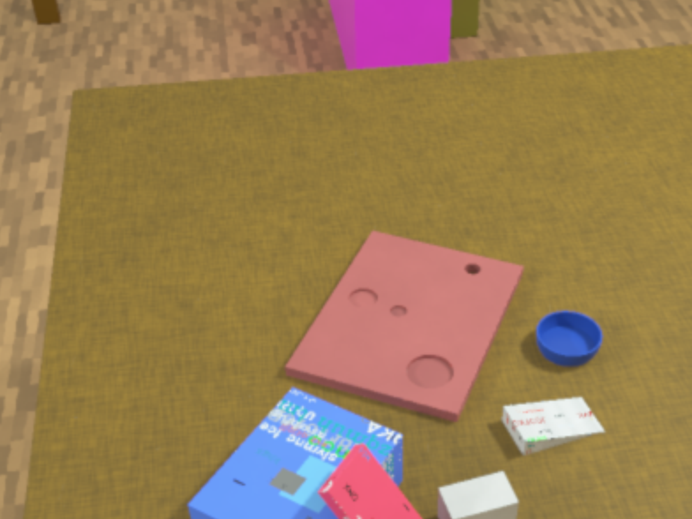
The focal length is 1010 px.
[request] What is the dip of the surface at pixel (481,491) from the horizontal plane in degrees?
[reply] 0
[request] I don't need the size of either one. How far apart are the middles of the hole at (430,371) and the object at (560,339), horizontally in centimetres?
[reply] 14.0
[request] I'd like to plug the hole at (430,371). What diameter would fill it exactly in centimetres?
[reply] 4.4
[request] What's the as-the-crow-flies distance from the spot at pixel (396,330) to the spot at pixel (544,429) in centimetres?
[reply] 18.0
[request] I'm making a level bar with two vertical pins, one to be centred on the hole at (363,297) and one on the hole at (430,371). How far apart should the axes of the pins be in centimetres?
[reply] 12.0
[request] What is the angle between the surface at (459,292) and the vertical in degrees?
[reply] 90
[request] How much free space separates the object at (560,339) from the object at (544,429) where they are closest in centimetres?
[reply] 3.7
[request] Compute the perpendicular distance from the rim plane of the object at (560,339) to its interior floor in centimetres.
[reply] 1.6
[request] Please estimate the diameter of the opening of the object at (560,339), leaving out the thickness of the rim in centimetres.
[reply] 5.9
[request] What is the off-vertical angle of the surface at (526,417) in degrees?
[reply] 77
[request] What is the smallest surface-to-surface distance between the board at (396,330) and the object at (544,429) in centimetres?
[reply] 3.7
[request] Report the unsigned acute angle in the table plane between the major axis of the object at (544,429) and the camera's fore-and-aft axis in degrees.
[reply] 73
